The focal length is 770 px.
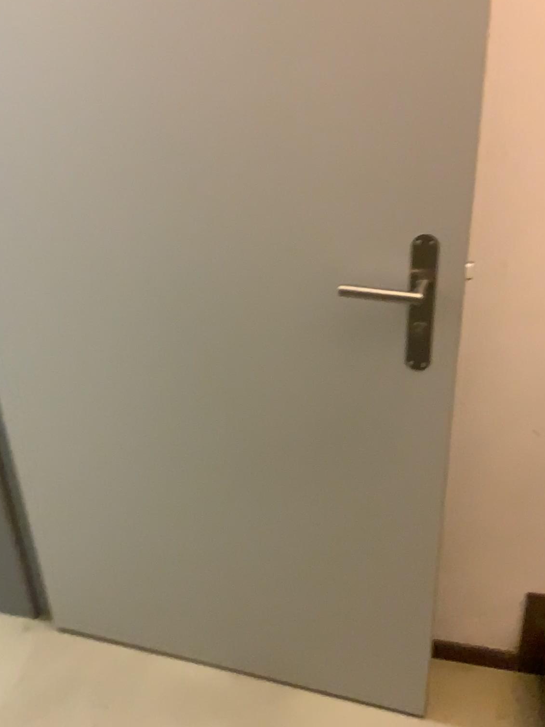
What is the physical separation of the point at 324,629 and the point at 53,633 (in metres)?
0.73

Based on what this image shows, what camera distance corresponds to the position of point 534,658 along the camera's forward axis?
174cm

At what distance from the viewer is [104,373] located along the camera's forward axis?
1.50 metres

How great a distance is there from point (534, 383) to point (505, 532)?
0.36 m

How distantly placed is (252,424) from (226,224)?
387 mm

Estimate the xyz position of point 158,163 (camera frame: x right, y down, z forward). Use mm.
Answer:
(-183, -319, 1244)

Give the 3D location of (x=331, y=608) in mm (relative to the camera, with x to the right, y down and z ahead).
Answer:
(124, 513, 1615)

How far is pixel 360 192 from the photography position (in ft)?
3.85

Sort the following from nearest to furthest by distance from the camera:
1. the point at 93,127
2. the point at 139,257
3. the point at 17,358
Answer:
the point at 93,127 → the point at 139,257 → the point at 17,358

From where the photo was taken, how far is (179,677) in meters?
1.79

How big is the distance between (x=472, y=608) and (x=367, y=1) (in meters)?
1.28

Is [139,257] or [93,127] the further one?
[139,257]

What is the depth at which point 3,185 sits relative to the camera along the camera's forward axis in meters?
1.37

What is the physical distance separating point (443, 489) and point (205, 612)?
65cm

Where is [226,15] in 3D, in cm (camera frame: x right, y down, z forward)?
(-6, -49, 110)

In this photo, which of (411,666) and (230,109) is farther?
(411,666)

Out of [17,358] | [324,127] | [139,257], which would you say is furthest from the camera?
[17,358]

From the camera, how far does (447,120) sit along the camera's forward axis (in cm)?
108

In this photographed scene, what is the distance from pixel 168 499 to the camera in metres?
1.60

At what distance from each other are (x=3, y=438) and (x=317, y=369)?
775 millimetres

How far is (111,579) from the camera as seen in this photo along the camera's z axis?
179 cm

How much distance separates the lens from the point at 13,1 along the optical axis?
1206 millimetres
